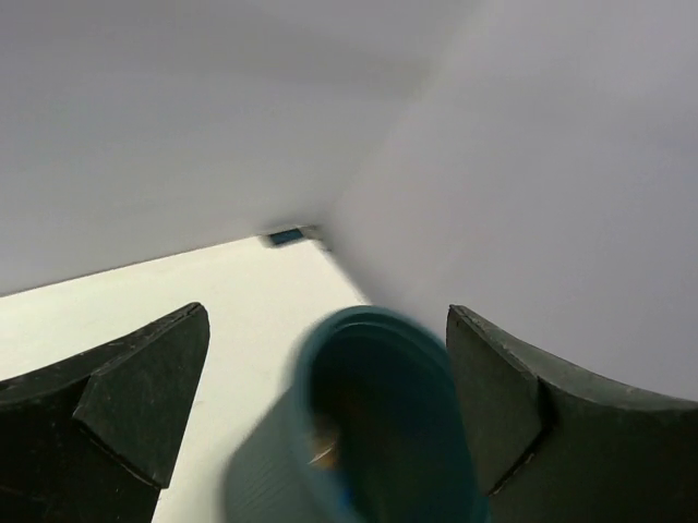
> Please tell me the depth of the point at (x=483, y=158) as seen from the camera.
About 26.7 inches.
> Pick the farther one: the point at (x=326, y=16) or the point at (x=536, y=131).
The point at (x=536, y=131) is the farther one.
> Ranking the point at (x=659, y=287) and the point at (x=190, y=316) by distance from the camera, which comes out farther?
the point at (x=659, y=287)
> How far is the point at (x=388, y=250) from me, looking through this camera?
Close to 32.3 inches.
